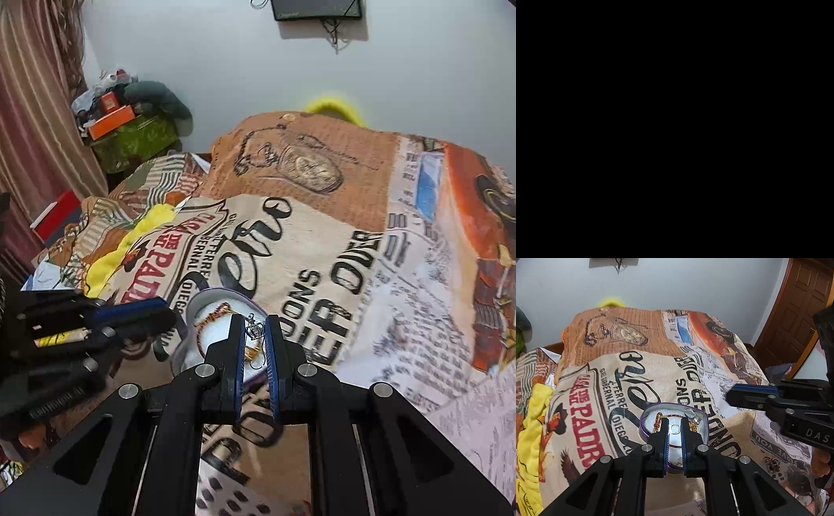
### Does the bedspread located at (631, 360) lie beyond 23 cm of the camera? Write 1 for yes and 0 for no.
1

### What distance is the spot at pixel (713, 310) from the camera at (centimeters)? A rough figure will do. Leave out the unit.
135

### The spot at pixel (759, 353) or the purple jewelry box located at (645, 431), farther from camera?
spot at pixel (759, 353)

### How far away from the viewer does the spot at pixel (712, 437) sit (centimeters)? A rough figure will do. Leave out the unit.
21

